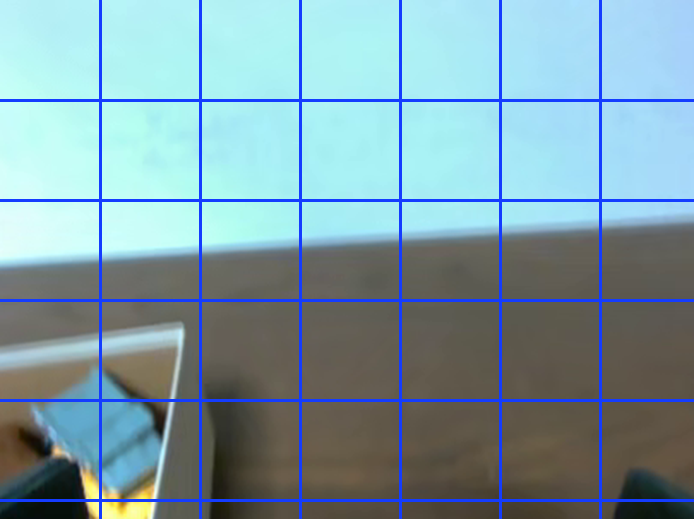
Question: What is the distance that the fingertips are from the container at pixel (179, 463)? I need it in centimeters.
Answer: The container at pixel (179, 463) sits 22.4 centimetres from the gripper's fingertips.

